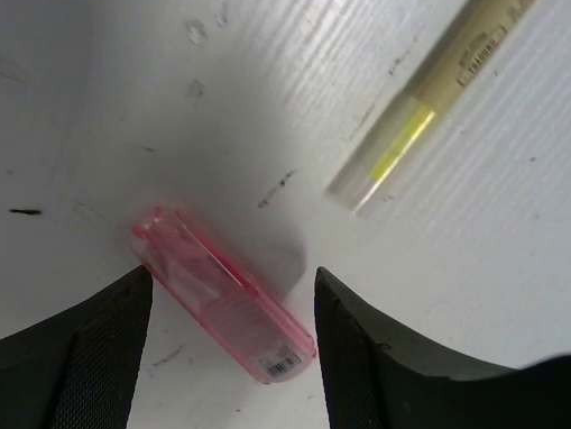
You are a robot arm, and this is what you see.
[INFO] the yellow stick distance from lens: 4.9 in
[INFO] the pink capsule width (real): 0.9 in
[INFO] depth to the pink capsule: 5.8 in
